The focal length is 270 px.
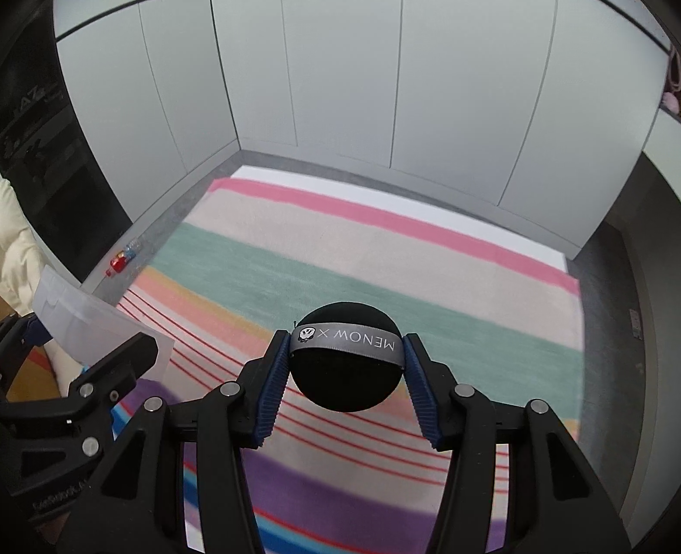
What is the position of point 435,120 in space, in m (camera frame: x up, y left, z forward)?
(0.541, -0.331, 0.775)

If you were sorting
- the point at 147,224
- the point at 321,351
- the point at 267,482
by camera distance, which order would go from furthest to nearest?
the point at 147,224 → the point at 267,482 → the point at 321,351

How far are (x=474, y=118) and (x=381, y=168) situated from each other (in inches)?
17.99

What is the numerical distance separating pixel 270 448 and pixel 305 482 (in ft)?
0.13

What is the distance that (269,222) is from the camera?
0.33 meters

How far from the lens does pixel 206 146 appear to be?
1134 millimetres

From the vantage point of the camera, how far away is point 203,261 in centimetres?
29.6

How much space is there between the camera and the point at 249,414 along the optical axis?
0.07m

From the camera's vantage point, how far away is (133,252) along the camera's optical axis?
914mm

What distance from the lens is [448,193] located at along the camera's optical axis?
3.225 feet

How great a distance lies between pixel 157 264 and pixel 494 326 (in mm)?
409

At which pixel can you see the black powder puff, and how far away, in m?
(348,363), 0.099 m

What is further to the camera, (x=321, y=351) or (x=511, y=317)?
(x=511, y=317)

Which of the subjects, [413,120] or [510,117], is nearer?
[510,117]

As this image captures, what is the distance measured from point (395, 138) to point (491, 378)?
94.1 centimetres

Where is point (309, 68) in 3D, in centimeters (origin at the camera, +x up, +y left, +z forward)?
(81.3, 12.6, 81.1)

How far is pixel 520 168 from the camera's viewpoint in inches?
28.82

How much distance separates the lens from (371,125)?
0.92 metres
